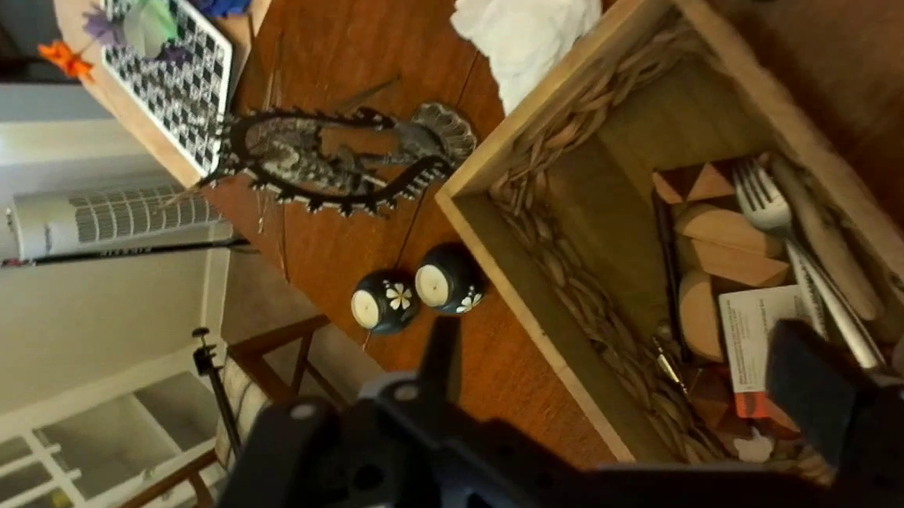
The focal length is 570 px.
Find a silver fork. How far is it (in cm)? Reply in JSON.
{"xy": [766, 207], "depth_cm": 36.7}
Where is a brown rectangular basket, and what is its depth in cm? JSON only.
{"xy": [658, 100], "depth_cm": 41.4}
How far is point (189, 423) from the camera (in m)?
2.22
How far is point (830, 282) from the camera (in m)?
0.37
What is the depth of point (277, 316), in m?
2.15
